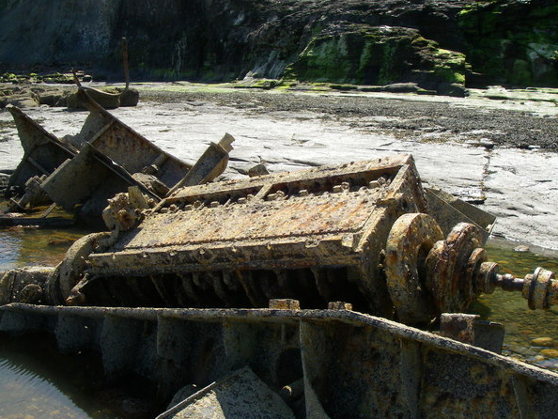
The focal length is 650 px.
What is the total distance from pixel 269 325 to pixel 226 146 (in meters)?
4.19

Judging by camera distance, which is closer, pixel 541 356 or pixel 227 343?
pixel 227 343

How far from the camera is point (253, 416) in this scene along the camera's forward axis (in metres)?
3.37

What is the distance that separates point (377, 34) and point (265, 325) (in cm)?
2486

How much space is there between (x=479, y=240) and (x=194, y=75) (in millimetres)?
36571

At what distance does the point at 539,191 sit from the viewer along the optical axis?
8.16m

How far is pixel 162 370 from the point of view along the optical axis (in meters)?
4.21

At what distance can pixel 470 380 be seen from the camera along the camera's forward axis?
9.59 feet

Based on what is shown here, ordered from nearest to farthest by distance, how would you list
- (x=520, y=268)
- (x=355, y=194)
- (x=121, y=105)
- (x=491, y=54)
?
(x=355, y=194)
(x=520, y=268)
(x=121, y=105)
(x=491, y=54)

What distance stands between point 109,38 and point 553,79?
113 feet

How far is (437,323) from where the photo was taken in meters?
4.23

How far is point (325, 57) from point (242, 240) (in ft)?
80.2

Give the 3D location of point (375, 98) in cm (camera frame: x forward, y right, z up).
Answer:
(2046, 304, 352)

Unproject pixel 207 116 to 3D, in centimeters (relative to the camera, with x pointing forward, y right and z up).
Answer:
(1624, -180, 234)

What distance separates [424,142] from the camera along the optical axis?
36.3ft

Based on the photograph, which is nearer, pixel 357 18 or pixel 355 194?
pixel 355 194

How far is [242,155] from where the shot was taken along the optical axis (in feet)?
35.6

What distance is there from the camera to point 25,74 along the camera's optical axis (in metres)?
43.6

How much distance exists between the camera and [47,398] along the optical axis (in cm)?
459

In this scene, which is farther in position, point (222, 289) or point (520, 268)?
point (520, 268)

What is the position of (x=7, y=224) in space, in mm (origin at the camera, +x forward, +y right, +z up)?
(9322, -3897, -209)

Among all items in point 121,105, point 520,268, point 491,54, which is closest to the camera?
point 520,268

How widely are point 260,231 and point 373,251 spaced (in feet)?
2.89
